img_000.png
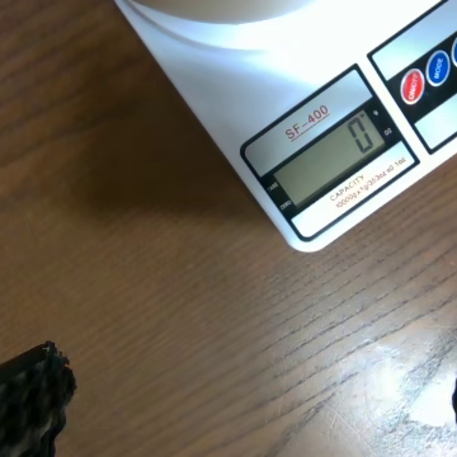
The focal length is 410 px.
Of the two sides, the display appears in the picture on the right.
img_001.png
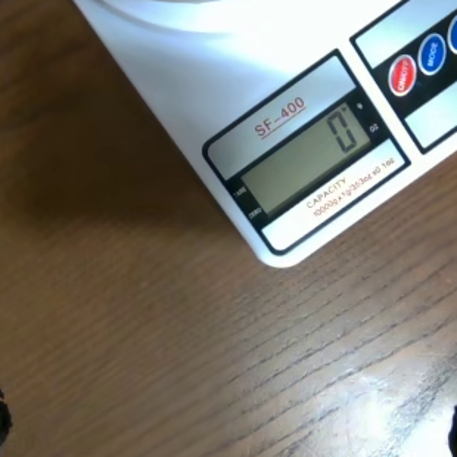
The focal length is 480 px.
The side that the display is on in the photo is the right.
